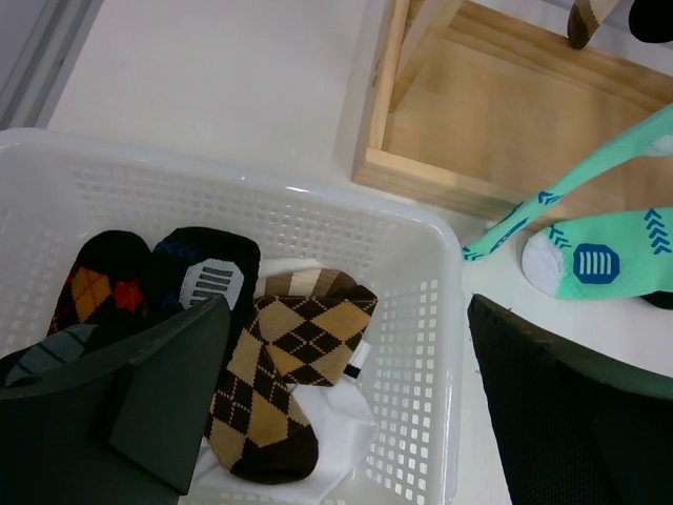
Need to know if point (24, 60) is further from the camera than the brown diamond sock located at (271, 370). yes
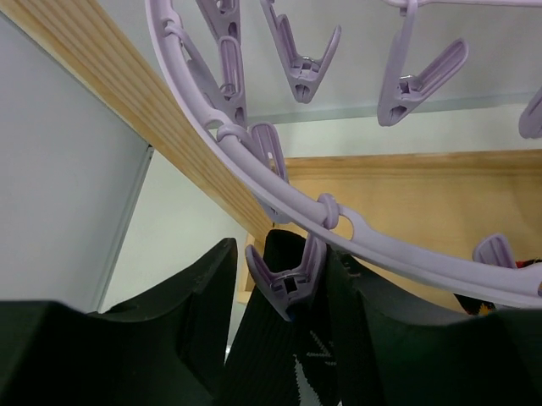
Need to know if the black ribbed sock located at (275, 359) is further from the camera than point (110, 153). no
